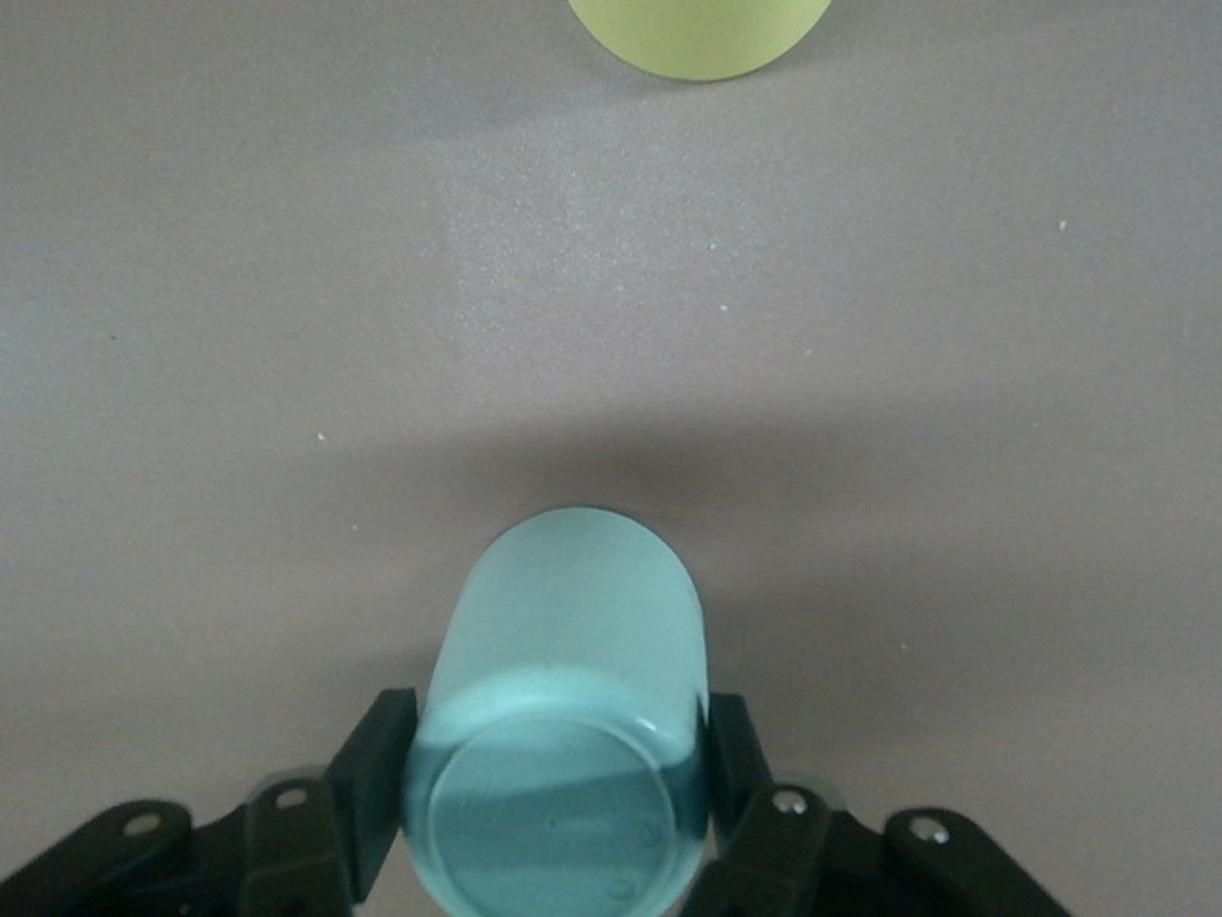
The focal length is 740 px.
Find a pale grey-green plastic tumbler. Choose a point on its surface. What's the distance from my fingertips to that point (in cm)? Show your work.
Where the fingertips would meet: at (567, 730), depth: about 16.4 cm
Pale grey-green plastic tumbler: at (558, 797), depth: about 12.9 cm
Forward = object depth - fingertip depth = 12.9 - 16.4 = -3.5 cm
Right of the fingertips: about 0.1 cm
Down from the fingertips: about -0.1 cm
Distance = sqrt(forward^2 + right^2 + down^2) = sqrt((-3.5)^2 + 0.1^2 + (-0.1)^2) = 3.5 cm
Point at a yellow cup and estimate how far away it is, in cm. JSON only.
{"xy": [684, 39], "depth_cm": 17.4}
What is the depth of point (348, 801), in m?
0.118
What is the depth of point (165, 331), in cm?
20.0
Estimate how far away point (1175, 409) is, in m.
0.195
